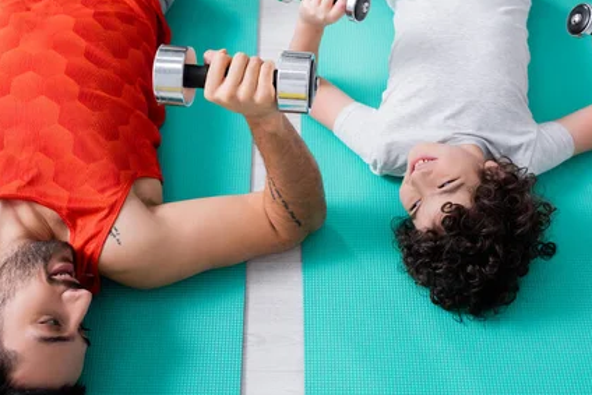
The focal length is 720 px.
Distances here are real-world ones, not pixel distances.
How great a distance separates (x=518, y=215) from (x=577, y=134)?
0.39 m

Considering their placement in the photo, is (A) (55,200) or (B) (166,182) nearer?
(A) (55,200)

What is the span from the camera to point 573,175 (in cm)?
174

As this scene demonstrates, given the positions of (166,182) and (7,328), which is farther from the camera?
(166,182)

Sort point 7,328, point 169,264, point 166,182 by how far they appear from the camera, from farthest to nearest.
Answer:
point 166,182, point 169,264, point 7,328

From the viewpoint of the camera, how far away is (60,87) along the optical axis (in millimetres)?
1415

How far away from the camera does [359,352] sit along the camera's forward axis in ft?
5.02

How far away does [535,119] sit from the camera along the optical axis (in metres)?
1.82

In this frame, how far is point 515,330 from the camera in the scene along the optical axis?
1.56 metres

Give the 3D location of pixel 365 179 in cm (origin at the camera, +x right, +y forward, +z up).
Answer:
(16, 173, 4)

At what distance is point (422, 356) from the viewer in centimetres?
153

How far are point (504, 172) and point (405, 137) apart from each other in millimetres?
226

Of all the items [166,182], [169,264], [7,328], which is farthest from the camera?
[166,182]

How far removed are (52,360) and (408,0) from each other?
1.13 meters

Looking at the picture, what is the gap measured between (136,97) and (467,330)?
33.9 inches

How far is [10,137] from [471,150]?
92cm

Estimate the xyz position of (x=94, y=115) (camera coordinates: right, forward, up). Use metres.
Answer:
(-0.40, 1.42, 0.16)

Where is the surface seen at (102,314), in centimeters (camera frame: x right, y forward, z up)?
(-42, 155, -25)

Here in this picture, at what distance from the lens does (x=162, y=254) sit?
4.62ft

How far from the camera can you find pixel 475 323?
1.57m

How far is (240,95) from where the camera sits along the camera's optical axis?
3.77 ft

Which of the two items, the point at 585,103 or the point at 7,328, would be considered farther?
the point at 585,103

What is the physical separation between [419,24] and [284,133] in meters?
0.54
